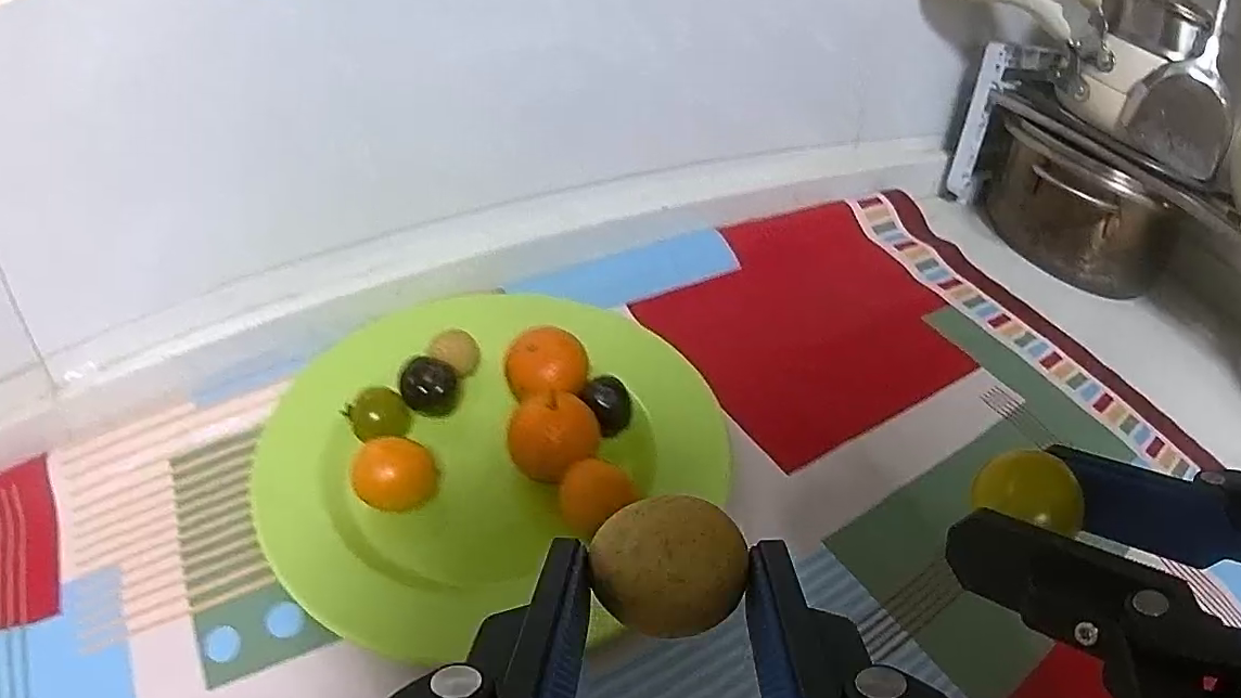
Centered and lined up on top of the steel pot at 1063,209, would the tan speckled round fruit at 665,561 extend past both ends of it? no
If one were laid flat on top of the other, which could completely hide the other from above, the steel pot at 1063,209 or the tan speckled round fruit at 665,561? the steel pot
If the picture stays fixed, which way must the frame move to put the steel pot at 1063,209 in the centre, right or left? right
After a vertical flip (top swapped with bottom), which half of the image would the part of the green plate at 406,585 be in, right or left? left
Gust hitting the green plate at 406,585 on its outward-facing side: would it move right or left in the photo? right
